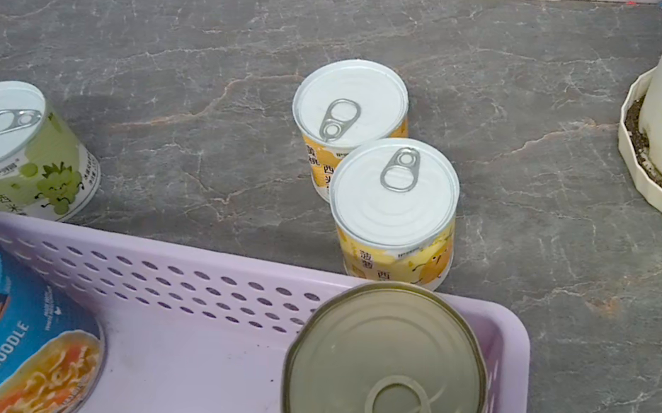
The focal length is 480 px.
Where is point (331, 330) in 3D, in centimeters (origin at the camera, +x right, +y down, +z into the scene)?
(0.1, 4.4, 17.8)

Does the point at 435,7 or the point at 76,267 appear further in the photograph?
the point at 435,7

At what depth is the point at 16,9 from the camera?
1.830 ft

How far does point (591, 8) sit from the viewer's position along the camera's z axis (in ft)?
1.44

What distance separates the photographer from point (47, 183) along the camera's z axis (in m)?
0.36

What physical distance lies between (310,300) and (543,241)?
16.9cm

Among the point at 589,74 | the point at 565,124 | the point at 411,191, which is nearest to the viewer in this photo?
the point at 411,191

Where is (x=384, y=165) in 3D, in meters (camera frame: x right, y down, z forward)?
(0.034, -0.021, 0.285)

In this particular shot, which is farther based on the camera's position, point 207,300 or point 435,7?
point 435,7

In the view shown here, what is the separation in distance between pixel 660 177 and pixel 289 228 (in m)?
0.27

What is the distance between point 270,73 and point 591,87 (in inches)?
10.77

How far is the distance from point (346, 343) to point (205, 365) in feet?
0.49

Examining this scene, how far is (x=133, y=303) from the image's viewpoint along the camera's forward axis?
0.32 metres

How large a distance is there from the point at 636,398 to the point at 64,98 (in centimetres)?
49.2

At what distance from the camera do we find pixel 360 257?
272 mm

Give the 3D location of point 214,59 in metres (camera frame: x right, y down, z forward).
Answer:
(-0.099, -0.120, 0.469)

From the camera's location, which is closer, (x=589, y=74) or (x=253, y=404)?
(x=253, y=404)

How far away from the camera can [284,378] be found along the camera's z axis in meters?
0.17

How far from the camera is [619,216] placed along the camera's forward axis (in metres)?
0.31

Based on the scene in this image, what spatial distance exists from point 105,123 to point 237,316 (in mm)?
237

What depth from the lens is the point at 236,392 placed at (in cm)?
28.1

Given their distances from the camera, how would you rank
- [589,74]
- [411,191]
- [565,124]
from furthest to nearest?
1. [589,74]
2. [565,124]
3. [411,191]

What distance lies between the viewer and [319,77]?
339mm
